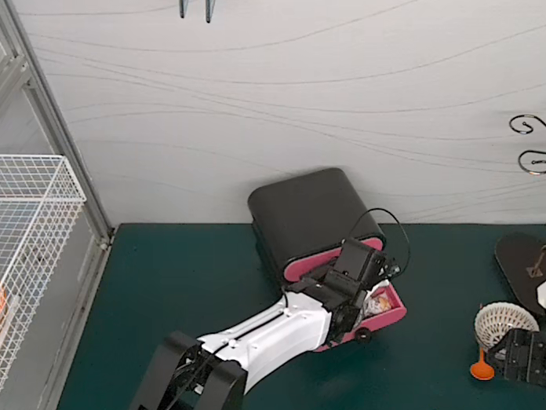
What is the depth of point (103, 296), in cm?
113.6
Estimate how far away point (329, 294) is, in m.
0.728
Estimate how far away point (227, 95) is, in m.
1.044
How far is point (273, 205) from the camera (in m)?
1.073
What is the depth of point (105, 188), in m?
1.192
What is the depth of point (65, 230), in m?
0.784
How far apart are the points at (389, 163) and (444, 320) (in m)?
0.352
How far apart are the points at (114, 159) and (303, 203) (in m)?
0.398
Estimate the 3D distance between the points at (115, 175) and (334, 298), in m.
0.691
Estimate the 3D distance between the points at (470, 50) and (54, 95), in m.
0.737
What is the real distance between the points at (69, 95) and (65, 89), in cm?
1.3
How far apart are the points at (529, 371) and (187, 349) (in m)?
0.401
